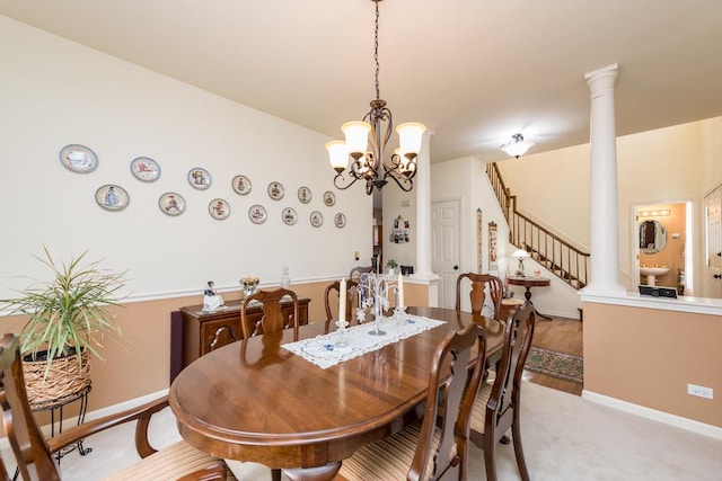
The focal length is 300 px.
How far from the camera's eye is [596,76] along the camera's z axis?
8.39 feet

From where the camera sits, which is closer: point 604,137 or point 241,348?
point 241,348

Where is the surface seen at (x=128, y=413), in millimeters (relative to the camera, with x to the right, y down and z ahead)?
(-918, 685, 1171)

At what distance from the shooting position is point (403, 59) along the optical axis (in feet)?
7.91

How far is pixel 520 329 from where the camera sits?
57.3 inches

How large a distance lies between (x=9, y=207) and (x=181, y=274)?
115 cm

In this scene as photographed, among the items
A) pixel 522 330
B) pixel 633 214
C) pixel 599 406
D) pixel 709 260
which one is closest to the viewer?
pixel 522 330

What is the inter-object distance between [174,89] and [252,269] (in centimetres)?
185

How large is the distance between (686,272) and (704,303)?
15.1 ft

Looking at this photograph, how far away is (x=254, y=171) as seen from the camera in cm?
324

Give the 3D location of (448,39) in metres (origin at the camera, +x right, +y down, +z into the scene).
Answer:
(0.64, -1.47, 2.18)

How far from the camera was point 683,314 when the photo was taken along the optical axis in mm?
2201

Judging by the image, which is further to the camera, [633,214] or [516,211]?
[516,211]

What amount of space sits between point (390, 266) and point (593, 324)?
2.91 m

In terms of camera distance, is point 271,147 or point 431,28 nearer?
point 431,28

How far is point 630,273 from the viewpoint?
18.2 feet

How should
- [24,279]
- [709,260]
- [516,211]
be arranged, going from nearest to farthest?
[24,279]
[709,260]
[516,211]

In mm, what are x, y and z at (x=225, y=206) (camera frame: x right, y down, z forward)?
(-1378, -343, 3012)

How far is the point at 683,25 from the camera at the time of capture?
2.02 metres

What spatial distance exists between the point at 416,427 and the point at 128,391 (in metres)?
2.42

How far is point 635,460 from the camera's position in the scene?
72.7 inches

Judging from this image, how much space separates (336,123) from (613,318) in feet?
11.0

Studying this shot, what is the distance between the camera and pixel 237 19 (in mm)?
2014
